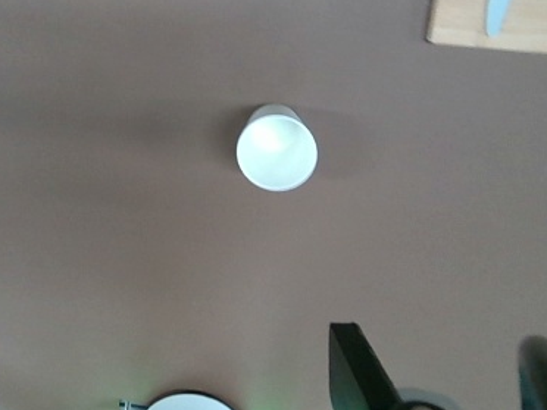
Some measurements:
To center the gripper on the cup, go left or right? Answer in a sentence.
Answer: The answer is right.
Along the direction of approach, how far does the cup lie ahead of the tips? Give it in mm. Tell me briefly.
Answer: Around 383 mm to go.
